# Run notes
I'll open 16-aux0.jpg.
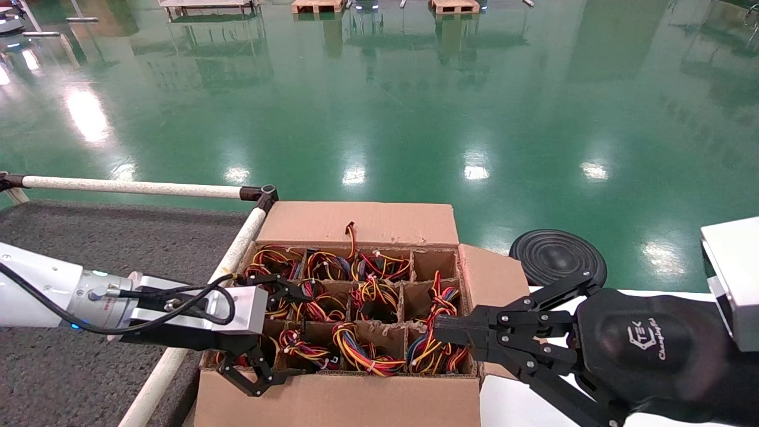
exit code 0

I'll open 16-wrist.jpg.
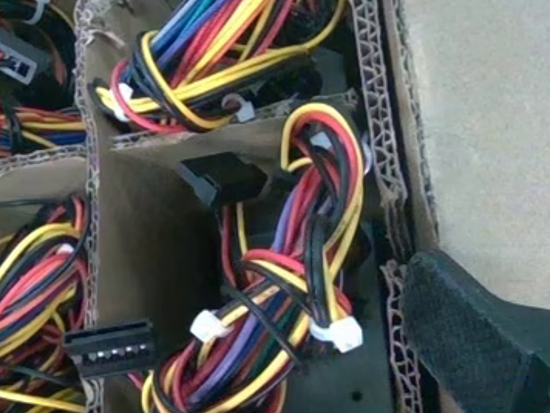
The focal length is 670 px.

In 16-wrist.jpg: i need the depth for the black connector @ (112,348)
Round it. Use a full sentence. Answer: The camera's distance to the black connector @ (112,348) comes out to 16 centimetres.
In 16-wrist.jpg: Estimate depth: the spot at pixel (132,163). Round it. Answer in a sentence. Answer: The spot at pixel (132,163) lies at roughly 20 centimetres from the camera.
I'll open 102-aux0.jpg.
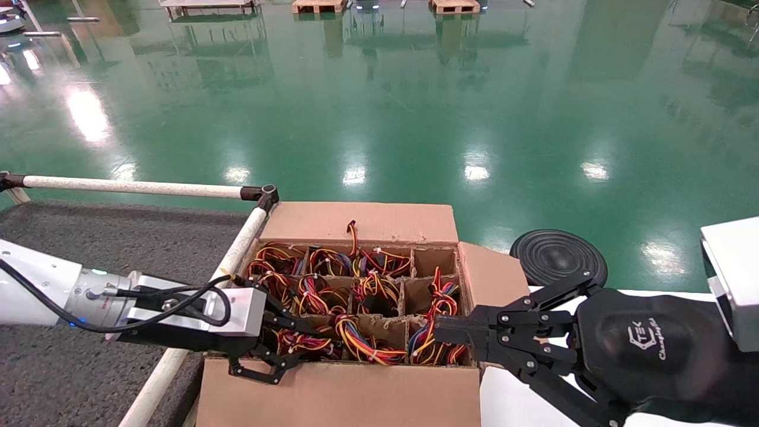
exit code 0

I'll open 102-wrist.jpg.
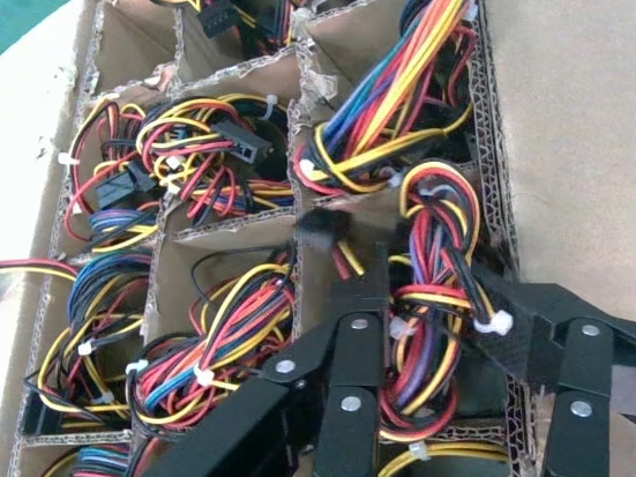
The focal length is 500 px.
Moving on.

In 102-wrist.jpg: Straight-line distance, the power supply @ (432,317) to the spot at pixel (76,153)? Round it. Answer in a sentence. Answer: The Euclidean distance from the power supply @ (432,317) to the spot at pixel (76,153) measures 21 centimetres.
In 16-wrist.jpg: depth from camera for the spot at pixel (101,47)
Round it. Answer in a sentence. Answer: Along the camera's viewing axis, the spot at pixel (101,47) is 21 centimetres out.
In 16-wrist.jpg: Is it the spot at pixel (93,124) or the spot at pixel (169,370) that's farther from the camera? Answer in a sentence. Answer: Of the spot at pixel (93,124) and the spot at pixel (169,370), the camera is farther from the spot at pixel (93,124).
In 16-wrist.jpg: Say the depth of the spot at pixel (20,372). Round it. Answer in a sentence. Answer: The distance from the camera to the spot at pixel (20,372) is 18 centimetres.
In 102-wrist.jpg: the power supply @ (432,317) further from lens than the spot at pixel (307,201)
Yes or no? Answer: no
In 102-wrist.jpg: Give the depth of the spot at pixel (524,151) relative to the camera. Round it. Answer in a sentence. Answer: The spot at pixel (524,151) appears at a camera distance of 15 centimetres.
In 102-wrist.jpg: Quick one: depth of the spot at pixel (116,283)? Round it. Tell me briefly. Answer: The depth of the spot at pixel (116,283) is 26 centimetres.
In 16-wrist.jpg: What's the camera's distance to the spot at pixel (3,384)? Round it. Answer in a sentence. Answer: The spot at pixel (3,384) has a depth from the camera of 18 centimetres.
